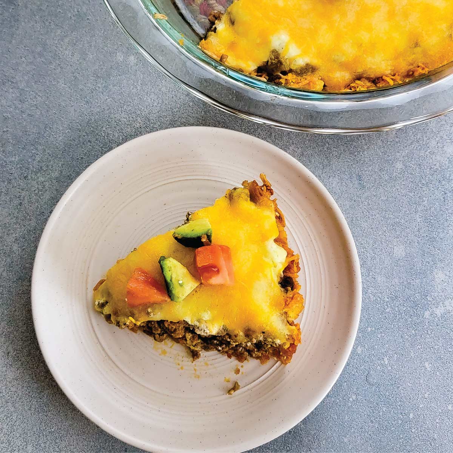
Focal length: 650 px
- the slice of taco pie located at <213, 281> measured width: 11.2 cm
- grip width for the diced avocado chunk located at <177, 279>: 1.4 cm
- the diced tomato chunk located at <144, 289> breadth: 1.8 cm
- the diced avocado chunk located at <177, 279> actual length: 2.4 cm
